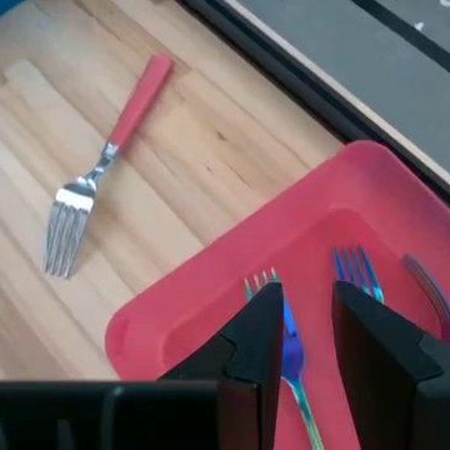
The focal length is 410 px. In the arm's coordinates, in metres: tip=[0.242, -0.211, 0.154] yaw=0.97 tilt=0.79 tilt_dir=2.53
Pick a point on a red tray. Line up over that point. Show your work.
Red tray: pixel (178, 314)
Going straight down, the gripper lands at: (287, 361)
Error right in the picture ≈ -0.071 m
Error up in the picture ≈ 0.029 m
Picture right, in the arm's axes = (cos(yaw), sin(yaw)) = (cos(0.97), sin(0.97)) = (0.565, 0.825)
Picture up, in the arm's axes = (-sin(yaw), cos(yaw)) = (-0.825, 0.565)
Move = error right × picture right + error up × picture up = -0.071 × (0.565, 0.825) + 0.029 × (-0.825, 0.565) = (-0.064, -0.042) m
New position = tip + move = (0.242, -0.211) + (-0.064, -0.042) = (0.178, -0.253) m
Length of the move = √((-0.064)² + (-0.042)²) = 0.077 m
Lined up already (within 0.02 m)? 0.077 ≥ 0.02, so no
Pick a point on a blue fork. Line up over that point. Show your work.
Blue fork: pixel (291, 364)
Going straight down, the gripper lands at: (287, 361)
Error right in the picture ≈ 0.002 m
Error up in the picture ≈ -0.001 m
Picture right, in the arm's axes = (cos(yaw), sin(yaw)) = (cos(0.97), sin(0.97)) = (0.565, 0.825)
Picture up, in the arm's axes = (-sin(yaw), cos(yaw)) = (-0.825, 0.565)
Move = error right × picture right + error up × picture up = 0.002 × (0.565, 0.825) + (-0.001) × (-0.825, 0.565) = (0.002, 0.001) m
New position = tip + move = (0.242, -0.211) + (0.002, 0.001) = (0.244, -0.210) m
Length of the move = √(0.002² + 0.001²) = 0.002 m
Lined up already (within 0.02 m)? 0.002 < 0.02, so yes
